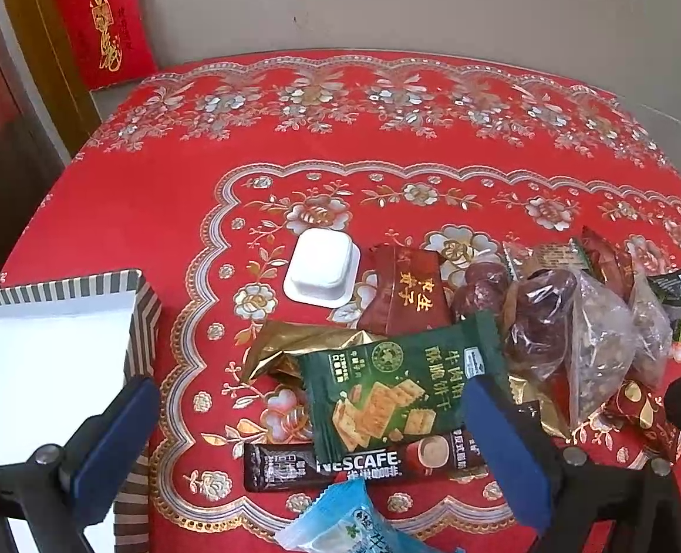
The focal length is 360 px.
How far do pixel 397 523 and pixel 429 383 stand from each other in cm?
7.5

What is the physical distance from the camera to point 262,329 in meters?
0.188

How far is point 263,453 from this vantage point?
0.529 feet

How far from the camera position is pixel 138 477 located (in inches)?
5.44

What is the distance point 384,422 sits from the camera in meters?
0.149

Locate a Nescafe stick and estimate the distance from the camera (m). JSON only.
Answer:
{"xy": [363, 464], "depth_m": 0.149}

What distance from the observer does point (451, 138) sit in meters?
0.330

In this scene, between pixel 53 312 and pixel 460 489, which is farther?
pixel 53 312

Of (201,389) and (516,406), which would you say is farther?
(201,389)

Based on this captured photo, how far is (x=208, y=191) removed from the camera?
0.918 ft

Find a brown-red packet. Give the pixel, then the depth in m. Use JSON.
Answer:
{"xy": [408, 297], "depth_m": 0.194}

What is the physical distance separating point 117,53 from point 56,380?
547 millimetres

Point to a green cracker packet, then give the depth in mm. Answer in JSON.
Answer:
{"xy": [397, 386], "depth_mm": 154}

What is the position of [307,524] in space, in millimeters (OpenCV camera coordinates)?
(-12, 112, 134)

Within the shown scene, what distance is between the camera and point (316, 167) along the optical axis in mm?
296

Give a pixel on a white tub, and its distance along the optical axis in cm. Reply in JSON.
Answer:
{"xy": [321, 268], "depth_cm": 21.3}

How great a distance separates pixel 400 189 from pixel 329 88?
19.8 centimetres

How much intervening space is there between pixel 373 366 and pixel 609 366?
0.143 m

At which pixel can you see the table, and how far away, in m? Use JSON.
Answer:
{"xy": [374, 151], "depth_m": 0.312}

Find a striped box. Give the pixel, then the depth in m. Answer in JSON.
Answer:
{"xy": [21, 397], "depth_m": 0.165}

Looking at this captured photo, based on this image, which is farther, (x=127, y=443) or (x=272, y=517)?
(x=272, y=517)

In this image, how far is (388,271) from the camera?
0.666 ft

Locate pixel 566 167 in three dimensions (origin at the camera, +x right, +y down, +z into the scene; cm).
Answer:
(24.2, -11.3, 31.5)
